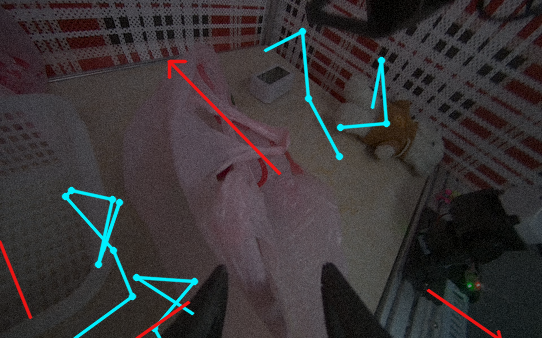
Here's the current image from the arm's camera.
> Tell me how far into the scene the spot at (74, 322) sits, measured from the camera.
Depth: 21.2 cm.
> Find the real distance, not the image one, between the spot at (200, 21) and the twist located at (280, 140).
Just about 56.0 cm.
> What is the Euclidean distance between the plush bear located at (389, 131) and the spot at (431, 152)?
Roughly 12.0 cm.
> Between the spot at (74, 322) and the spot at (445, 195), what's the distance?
Roughly 71.5 cm in a straight line.
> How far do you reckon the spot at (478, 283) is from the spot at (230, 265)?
Looks like 47.9 cm.
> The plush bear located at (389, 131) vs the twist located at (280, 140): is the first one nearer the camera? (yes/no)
no
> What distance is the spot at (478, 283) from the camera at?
Looks like 34.0 cm.
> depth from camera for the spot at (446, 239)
Maybe 32.8 cm.
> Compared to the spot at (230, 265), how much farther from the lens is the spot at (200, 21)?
45.9 cm, approximately.
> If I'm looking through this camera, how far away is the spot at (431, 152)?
It's roughly 49.3 cm from the lens.
